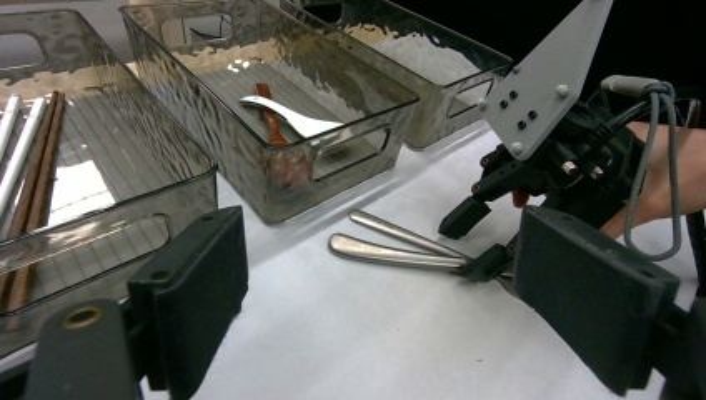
How far back from the lens is the fork handles near column 385, row 252? A rough figure will do.
276 mm
Say the depth of the surface at column 315, row 209. A rough figure will do.
302 mm
how far apart the surface at column 425, row 230 and the surface at column 25, row 140
A rough figure will do.
332 mm
i need the depth for the surface at column 25, row 140
A rough figure will do.
286 mm
Say the depth of the surface at column 84, row 269. A rough figure will do.
227 mm
Who's closer to the camera, the surface at column 385, row 330 or the surface at column 425, row 230?
The surface at column 385, row 330
From this vantage point, how far off is the surface at column 670, row 299? A rough figure will do.
62 mm
